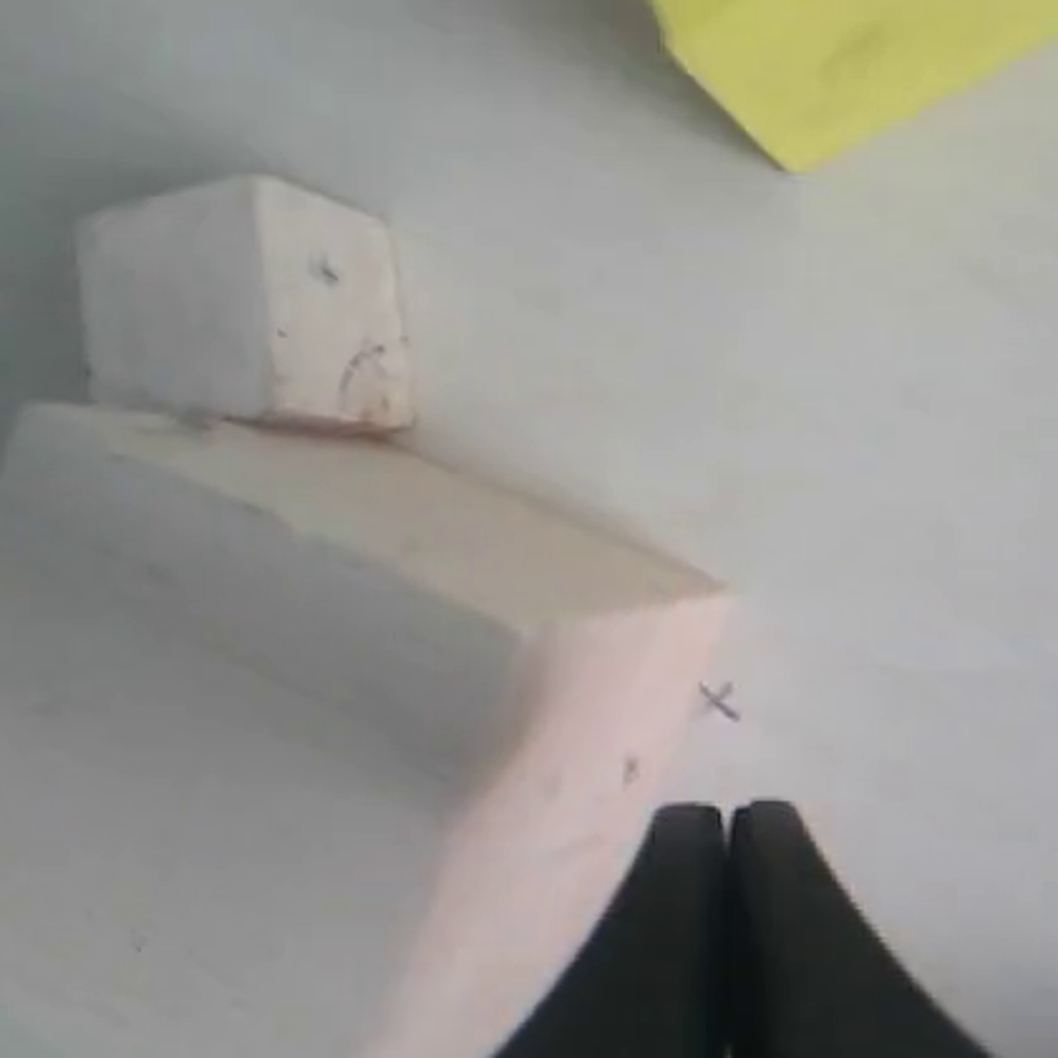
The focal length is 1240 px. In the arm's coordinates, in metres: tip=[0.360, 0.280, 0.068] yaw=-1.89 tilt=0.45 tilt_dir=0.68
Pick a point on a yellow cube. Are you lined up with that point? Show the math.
Yellow cube: at (812, 71)
Going straight down, the gripper lands at: (917, 704)
Error right in the picture ≈ -0.010 m
Error up in the picture ≈ 0.091 m
Picture right, in the arm's axes = (cos(yaw), sin(yaw)) = (cos(-1.89), sin(-1.89)) = (-0.314, -0.949)
Picture up, in the arm's axes = (-sin(yaw), cos(yaw)) = (0.949, -0.314)
Move = error right · picture right + error up · picture up = -0.010 · (-0.314, -0.949) + 0.091 · (0.949, -0.314) = (0.089, -0.019) m
New position = tip + move = (0.360, 0.280) + (0.089, -0.019) = (0.449, 0.261) m
Distance to move = √(0.089² + (-0.019)²) = 0.091 m
Lined up (within 0.02 m)? 0.091 ≥ 0.02, so no
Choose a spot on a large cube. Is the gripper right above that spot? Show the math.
Large cube: at (303, 731)
Going straight down, the gripper lands at: (917, 704)
Error right in the picture ≈ -0.055 m
Error up in the picture ≈ 0.008 m, ignoring height (the point only appears below the landing spot because of the viewpoint)
Picture right, in the arm's axes = (cos(yaw), sin(yaw)) = (cos(-1.89), sin(-1.89)) = (-0.314, -0.949)
Picture up, in the arm's axes = (-sin(yaw), cos(yaw)) = (0.949, -0.314)
Move = error right · picture right + error up · picture up = -0.055 · (-0.314, -0.949) + 0.008 · (0.949, -0.314) = (0.025, 0.050) m
New position = tip + move = (0.360, 0.280) + (0.025, 0.050) = (0.385, 0.330) m
Distance to move = √(0.025² + 0.050²) = 0.056 m
Lined up (within 0.02 m)? 0.056 ≥ 0.02, so no
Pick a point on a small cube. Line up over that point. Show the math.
Small cube: at (238, 295)
Going straight down, the gripper lands at: (917, 704)
Error right in the picture ≈ -0.099 m
Error up in the picture ≈ 0.062 m
Picture right, in the arm's axes = (cos(yaw), sin(yaw)) = (cos(-1.89), sin(-1.89)) = (-0.314, -0.949)
Picture up, in the arm's axes = (-sin(yaw), cos(yaw)) = (0.949, -0.314)
Move = error right · picture right + error up · picture up = -0.099 · (-0.314, -0.949) + 0.062 · (0.949, -0.314) = (0.090, 0.074) m
New position = tip + move = (0.360, 0.280) + (0.090, 0.074) = (0.450, 0.354) m
Distance to move = √(0.090² + 0.074²) = 0.117 m
Lined up before the move (within 0.02 m)? 0.117 ≥ 0.02, so no
